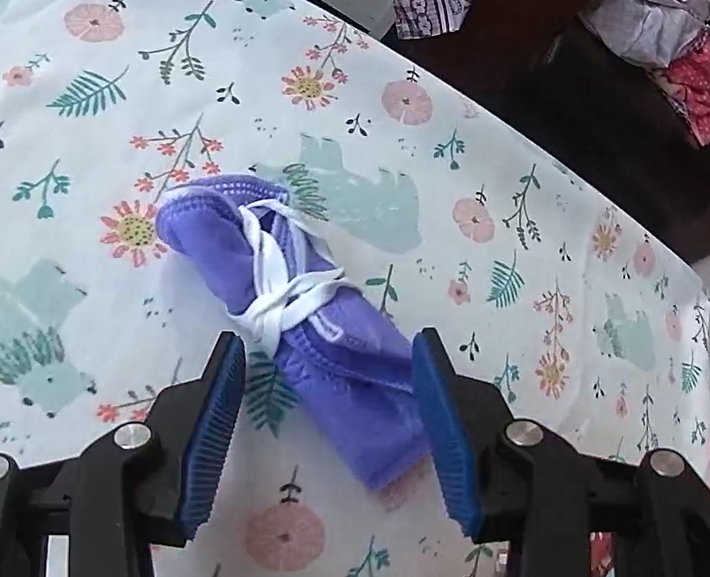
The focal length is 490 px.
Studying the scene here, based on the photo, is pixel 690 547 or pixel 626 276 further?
pixel 626 276

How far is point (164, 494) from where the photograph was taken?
71mm

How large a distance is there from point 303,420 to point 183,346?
0.133 ft

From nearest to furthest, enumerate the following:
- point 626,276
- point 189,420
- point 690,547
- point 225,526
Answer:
point 690,547 → point 189,420 → point 225,526 → point 626,276

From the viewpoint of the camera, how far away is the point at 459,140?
21.0 cm

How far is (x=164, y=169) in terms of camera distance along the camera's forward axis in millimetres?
143

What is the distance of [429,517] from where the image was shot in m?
0.150

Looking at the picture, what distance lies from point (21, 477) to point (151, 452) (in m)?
0.027

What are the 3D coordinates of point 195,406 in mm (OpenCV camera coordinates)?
(-31, 24, 91)

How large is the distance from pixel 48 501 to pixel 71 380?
5.0cm

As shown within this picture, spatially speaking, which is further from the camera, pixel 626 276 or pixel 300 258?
pixel 626 276

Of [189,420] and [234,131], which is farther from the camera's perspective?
[234,131]

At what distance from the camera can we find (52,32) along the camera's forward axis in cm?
13.3

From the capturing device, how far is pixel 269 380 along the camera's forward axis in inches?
5.47

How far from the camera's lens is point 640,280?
0.866 ft

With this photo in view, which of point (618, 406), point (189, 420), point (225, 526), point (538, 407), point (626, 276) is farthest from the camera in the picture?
point (626, 276)

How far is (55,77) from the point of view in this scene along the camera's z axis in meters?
0.130

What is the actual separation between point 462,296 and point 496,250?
3.3 cm

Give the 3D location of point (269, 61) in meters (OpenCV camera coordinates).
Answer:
(-0.033, -0.088, 0.176)

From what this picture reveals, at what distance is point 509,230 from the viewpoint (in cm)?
21.5

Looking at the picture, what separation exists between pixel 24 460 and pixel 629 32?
101.1 centimetres

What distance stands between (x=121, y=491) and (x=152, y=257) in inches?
3.17

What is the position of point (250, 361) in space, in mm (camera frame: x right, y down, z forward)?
(-30, 21, 138)
